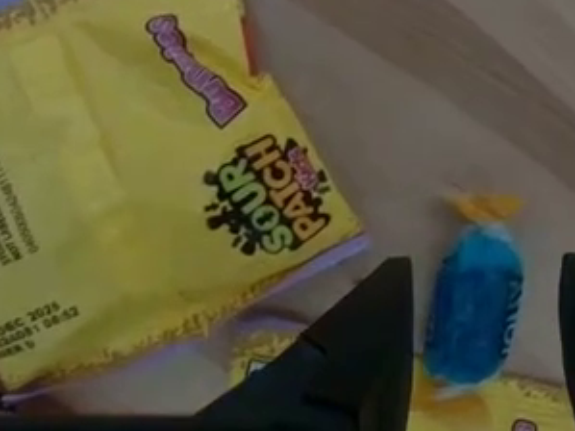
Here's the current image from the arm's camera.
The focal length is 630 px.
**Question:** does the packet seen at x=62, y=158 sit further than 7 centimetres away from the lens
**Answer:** Yes

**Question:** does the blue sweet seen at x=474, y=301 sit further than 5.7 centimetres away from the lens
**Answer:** Yes

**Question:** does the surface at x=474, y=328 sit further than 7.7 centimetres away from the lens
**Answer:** Yes

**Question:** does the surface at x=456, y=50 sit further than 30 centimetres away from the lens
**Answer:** No

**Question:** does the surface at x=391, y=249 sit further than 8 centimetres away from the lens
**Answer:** Yes

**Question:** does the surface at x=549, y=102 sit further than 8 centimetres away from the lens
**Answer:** Yes

